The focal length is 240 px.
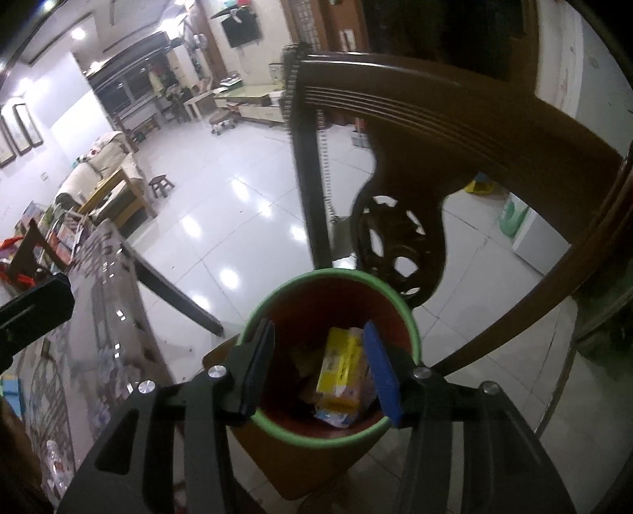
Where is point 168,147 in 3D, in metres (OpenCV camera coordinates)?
(-2.334, -1.872, 2.963)

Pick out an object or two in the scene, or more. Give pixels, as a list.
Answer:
- table (99, 316)

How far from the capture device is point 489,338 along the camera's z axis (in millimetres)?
201

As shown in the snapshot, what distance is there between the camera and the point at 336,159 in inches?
66.66

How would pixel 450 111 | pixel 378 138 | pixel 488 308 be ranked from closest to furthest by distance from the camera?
1. pixel 450 111
2. pixel 378 138
3. pixel 488 308

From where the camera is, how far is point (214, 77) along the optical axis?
294.8 cm

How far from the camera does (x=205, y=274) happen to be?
4.283 feet

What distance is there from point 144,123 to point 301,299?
6.313 metres

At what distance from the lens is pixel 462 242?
1.116m

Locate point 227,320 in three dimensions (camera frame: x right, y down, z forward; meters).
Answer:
(-0.438, 0.263, 1.108)

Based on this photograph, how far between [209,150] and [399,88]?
284.5 centimetres

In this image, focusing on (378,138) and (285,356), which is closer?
(378,138)

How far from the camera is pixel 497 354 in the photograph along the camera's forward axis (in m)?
0.759

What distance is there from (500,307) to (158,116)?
679.0 cm

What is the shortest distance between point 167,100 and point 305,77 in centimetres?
562.8

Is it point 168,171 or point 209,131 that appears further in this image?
point 209,131

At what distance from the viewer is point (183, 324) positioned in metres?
1.123

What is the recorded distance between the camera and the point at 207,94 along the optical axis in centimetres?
313.8
